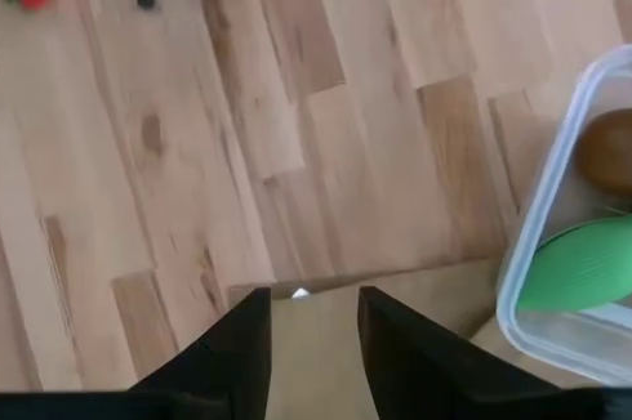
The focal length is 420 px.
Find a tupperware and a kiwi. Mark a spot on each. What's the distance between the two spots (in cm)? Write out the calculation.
Tupperware: at (614, 205), depth ≈ 26.8 cm
Kiwi: at (623, 144), depth ≈ 23.3 cm
Gap in the image plane ≈ 3.9 cm
Depth gap = 26.8 - 23.3 = 3.5 cm
Total distance = sqrt(gap in the image plane^2 + depth gap^2) = sqrt(3.9^2 + 3.5^2) = 5.2 cm
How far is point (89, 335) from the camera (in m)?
0.346
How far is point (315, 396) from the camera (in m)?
0.318
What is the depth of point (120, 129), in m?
0.335
